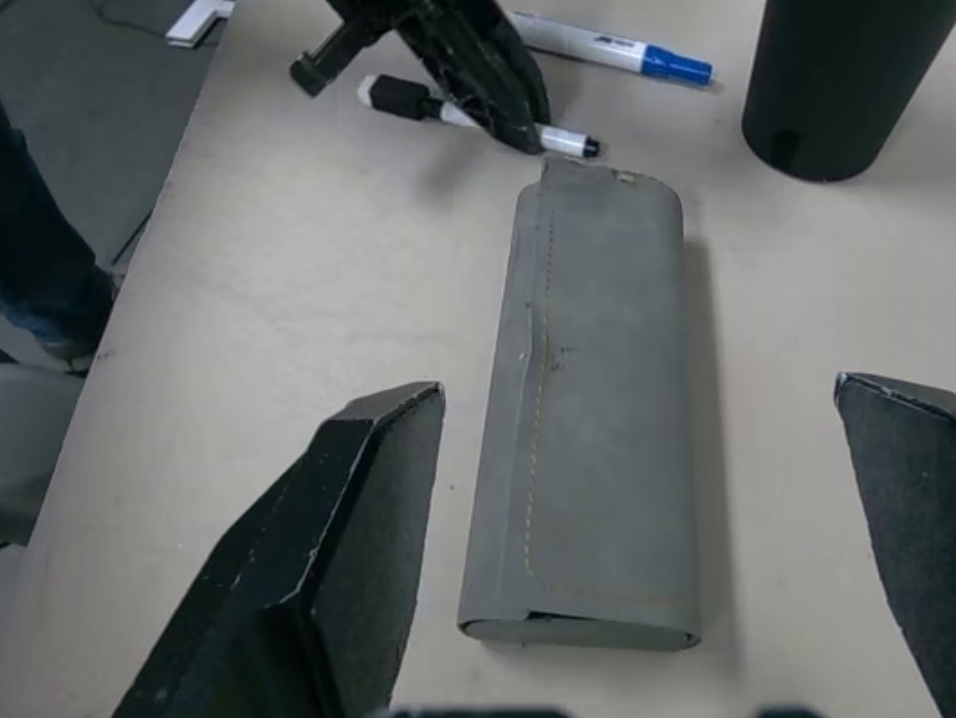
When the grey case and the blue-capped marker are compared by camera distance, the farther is the blue-capped marker.
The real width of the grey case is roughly 5.5 cm.
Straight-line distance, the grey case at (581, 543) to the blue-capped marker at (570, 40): 23.8 cm.
